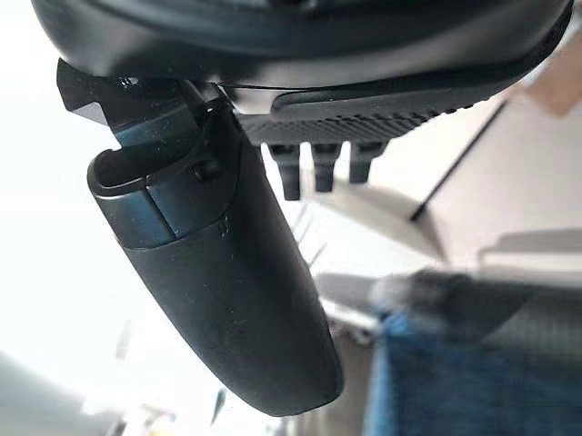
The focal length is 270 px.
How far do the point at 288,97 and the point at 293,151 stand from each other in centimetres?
6.9

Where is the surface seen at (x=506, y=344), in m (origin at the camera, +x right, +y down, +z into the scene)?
(0.085, 0.046, 0.107)

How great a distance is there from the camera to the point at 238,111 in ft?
0.231

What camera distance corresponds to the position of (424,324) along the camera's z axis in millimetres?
126

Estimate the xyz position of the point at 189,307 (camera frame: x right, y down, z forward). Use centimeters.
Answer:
(-2.5, 2.0, 6.8)

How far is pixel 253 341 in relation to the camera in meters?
0.072

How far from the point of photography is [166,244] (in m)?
0.060

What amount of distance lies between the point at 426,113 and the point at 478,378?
14.9cm

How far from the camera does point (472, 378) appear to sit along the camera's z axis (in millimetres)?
146

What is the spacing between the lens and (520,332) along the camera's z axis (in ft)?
0.338

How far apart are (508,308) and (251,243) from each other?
0.104 m

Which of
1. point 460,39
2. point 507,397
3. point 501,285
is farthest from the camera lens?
point 507,397

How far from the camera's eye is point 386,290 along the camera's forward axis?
0.141 metres

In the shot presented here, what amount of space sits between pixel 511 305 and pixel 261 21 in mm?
124

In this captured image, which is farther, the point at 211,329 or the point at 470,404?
the point at 470,404

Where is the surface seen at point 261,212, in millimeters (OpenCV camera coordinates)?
(-7, -4, 65)

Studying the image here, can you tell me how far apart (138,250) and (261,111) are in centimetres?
4.5

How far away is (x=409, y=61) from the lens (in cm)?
5.2

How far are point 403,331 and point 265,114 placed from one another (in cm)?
12.9

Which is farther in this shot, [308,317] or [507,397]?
[507,397]

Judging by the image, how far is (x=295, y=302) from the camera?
73 millimetres

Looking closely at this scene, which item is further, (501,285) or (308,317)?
(501,285)

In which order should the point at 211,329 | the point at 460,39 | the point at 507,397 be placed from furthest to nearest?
the point at 507,397
the point at 211,329
the point at 460,39
